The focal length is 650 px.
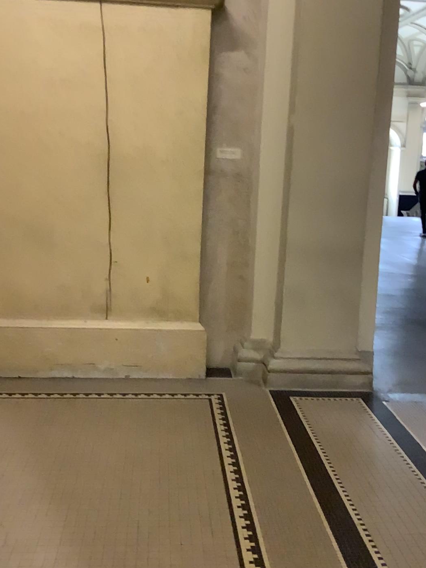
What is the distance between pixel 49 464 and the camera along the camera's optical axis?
3358mm

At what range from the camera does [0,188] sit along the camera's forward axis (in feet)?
14.3

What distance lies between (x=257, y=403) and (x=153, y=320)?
92 centimetres

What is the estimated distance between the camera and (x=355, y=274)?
455 cm

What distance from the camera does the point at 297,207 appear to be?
173 inches

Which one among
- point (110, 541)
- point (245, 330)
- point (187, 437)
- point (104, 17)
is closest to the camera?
point (110, 541)

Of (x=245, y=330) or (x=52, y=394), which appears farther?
(x=245, y=330)

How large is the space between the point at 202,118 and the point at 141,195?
715 mm

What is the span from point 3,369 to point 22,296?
0.51 metres

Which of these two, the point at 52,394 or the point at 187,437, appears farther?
the point at 52,394

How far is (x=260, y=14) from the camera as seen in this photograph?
4.40 m

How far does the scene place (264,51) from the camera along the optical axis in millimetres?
4406

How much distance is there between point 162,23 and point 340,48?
119 cm

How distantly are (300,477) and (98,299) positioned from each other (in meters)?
1.93

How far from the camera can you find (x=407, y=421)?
407 centimetres

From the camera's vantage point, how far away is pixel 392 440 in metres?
3.80

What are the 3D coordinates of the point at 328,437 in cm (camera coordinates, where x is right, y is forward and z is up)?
(66, 382, -87)

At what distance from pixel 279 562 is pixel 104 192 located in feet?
8.66

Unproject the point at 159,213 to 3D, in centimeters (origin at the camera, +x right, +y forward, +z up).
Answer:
(-36, 445, 48)

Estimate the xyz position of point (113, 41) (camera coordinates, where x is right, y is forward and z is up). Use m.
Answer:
(-0.66, 4.20, 1.60)

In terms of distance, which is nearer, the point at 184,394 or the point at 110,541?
the point at 110,541

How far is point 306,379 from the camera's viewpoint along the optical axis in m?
4.57

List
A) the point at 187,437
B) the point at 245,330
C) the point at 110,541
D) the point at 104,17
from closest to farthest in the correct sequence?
the point at 110,541 < the point at 187,437 < the point at 104,17 < the point at 245,330
